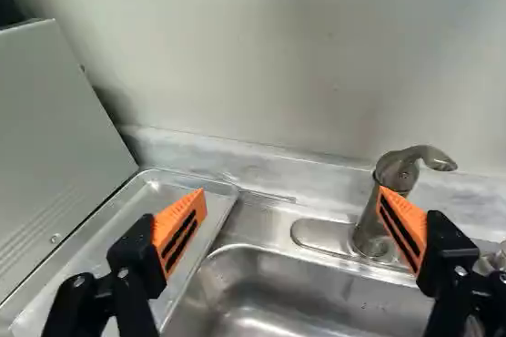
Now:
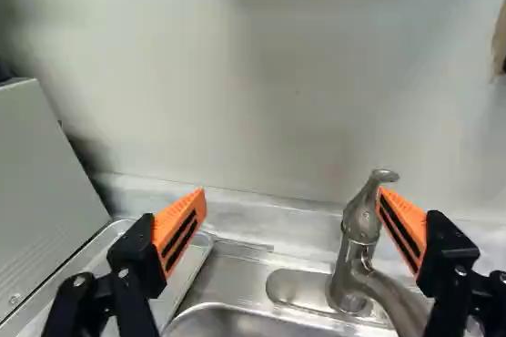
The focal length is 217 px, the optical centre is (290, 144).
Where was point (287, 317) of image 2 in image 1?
[309, 258]
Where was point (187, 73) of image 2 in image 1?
[212, 13]
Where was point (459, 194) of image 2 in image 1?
[493, 151]
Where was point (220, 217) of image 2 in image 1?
[244, 169]
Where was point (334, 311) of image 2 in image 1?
[356, 254]
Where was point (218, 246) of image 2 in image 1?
[243, 196]
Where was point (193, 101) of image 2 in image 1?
[217, 46]
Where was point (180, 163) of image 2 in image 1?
[204, 115]
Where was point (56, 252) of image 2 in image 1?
[93, 196]
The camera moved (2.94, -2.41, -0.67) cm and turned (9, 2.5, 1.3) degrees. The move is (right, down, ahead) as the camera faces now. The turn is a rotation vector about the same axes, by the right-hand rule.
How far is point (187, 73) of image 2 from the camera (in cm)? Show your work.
Match in image 1: (212, 13)
Lens distortion: small
Corrected for the turn = (212, 13) rotated by (-9, -2.5, -1.3) degrees = (205, 56)
Shift in x = 205 - 187 = 18 px
Pixels from centre = 205 - 290 = -85 px
Depth = (focal length · move right - pixels from centre · move ahead) / shift = (217 · 2.94 - (-85) · (-0.67)) / 18 = (637.98 - 56.95) / 18 = 581.03 / 18 = 32.3 cm
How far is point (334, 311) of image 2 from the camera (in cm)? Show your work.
Match in image 1: (356, 254)
Lens distortion: small
Corrected for the turn = (356, 254) rotated by (-9, -2.5, -1.3) degrees = (355, 297)
Shift in x = 355 - 334 = 21 px
Pixels from centre = 355 - 290 = 65 px
Depth = (focal length · move right - pixels from centre · move ahead) / shift = (217 · 2.94 - 65 · (-0.67)) / 21 = (637.98 - (-43.55)) / 21 = 681.53 / 21 = 32.5 cm
